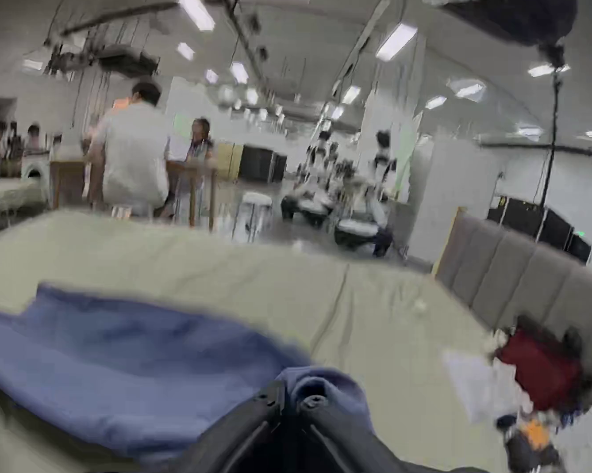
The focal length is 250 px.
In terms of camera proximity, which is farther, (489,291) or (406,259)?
(406,259)

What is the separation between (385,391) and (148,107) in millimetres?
1786

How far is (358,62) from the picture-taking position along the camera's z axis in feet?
19.807

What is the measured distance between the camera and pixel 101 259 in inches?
23.76

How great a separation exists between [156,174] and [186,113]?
6.766m

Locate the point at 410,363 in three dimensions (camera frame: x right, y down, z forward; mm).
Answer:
(251, 267, 461)

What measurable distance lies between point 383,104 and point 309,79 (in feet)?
10.731

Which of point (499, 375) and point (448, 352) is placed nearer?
point (499, 375)

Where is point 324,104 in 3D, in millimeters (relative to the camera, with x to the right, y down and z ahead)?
(908, -4333, 7533)

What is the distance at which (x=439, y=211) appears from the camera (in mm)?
2839

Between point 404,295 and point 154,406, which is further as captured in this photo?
point 404,295

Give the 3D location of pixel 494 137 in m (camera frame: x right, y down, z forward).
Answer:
(6.583, -3.622, 6.404)

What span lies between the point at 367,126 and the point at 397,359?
5977mm

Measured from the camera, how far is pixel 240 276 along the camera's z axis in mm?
699

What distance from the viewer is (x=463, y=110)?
628.7cm

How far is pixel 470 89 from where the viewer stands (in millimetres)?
5443

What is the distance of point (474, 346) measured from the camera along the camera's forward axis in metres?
0.556

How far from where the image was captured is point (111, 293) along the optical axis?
46.7 centimetres

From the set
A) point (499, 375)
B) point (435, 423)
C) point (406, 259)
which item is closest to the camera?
point (435, 423)

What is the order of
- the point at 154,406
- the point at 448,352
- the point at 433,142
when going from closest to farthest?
the point at 154,406 → the point at 448,352 → the point at 433,142

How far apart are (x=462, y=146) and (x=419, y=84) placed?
3645mm

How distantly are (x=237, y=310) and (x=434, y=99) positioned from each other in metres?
8.409

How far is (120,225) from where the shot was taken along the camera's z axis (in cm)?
91.3
